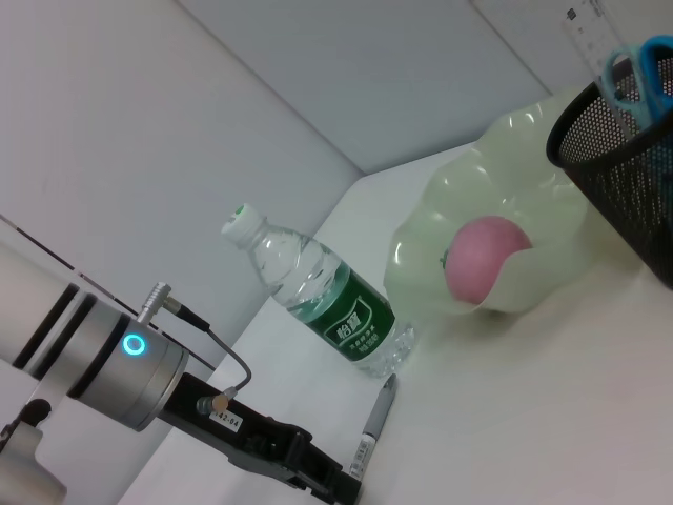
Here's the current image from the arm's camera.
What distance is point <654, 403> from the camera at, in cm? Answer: ~31.5 cm
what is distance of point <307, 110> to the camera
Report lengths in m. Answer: ~0.920 m
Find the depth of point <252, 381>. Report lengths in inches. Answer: ~29.6 in
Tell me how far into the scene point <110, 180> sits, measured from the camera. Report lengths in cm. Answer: ~84.8 cm
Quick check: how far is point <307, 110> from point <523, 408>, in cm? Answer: ~63.7 cm
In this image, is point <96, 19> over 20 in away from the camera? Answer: yes
